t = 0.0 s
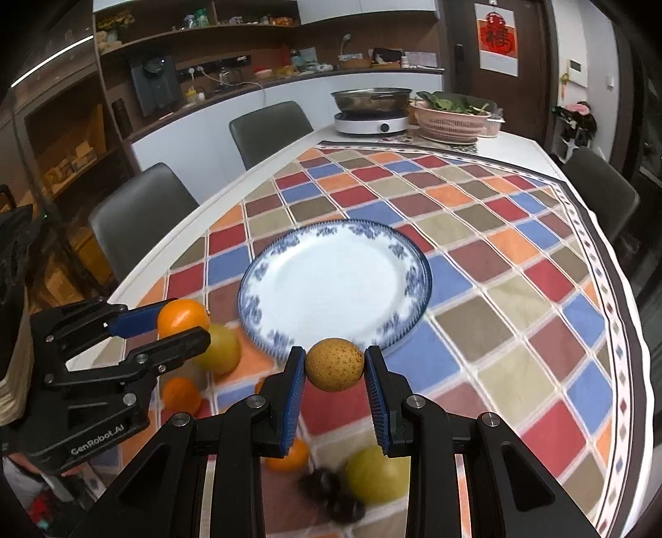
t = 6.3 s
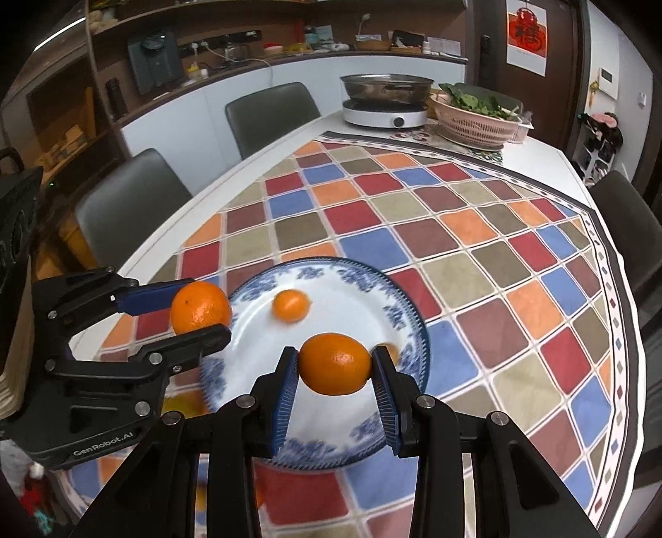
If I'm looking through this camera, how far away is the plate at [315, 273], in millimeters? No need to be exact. 280
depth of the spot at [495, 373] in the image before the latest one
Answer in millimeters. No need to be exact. 189
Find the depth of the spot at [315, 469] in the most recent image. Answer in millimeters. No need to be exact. 155
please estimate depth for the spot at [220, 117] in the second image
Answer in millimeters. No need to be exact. 850
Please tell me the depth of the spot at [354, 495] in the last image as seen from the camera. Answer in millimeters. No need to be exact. 150
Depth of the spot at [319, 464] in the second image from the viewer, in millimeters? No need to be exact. 158
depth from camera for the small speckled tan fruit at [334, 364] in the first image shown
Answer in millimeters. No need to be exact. 103
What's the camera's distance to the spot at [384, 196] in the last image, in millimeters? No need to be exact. 379
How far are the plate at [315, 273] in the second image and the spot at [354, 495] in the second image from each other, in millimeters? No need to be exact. 222
